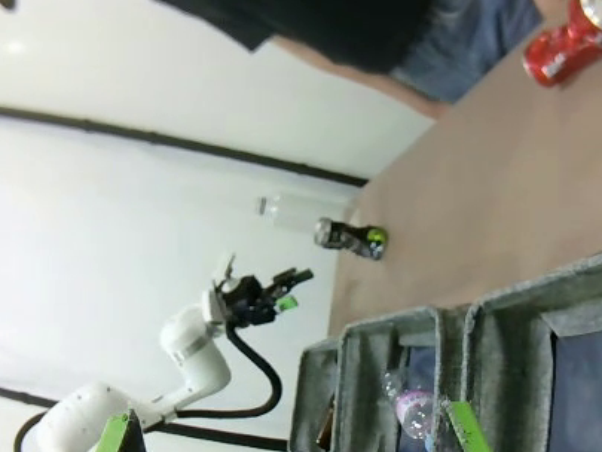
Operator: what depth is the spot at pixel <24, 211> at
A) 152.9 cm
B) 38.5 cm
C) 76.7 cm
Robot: A) 152.9 cm
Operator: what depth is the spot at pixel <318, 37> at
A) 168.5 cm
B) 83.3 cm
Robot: B) 83.3 cm
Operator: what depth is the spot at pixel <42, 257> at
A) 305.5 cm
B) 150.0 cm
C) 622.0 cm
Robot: B) 150.0 cm
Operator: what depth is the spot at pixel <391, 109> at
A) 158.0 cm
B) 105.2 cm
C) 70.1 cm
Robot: A) 158.0 cm
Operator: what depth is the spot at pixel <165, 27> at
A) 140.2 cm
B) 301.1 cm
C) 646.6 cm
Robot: A) 140.2 cm
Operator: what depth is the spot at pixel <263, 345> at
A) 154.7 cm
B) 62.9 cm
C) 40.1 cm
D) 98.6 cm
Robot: A) 154.7 cm
